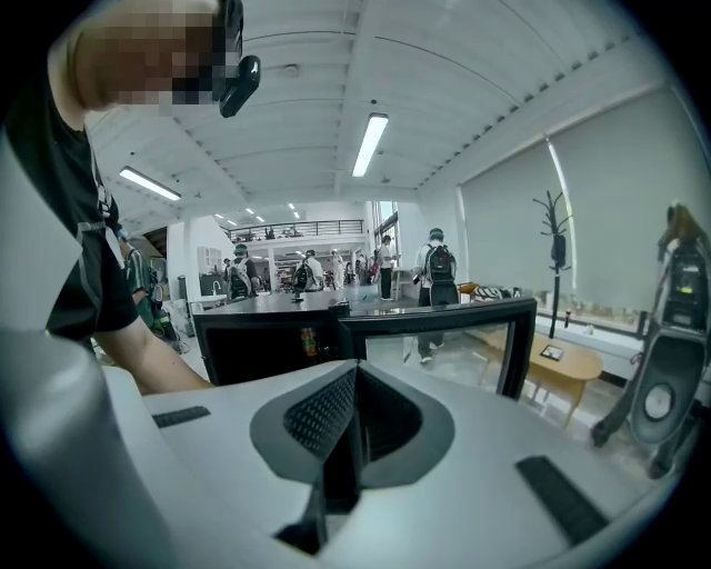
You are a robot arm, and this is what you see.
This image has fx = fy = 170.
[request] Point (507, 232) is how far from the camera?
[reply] approx. 1.83 meters
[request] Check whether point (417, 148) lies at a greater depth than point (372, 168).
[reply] no
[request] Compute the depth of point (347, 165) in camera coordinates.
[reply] approx. 2.35 meters
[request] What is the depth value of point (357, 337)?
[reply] approx. 0.26 meters
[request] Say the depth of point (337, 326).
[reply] approx. 0.27 meters
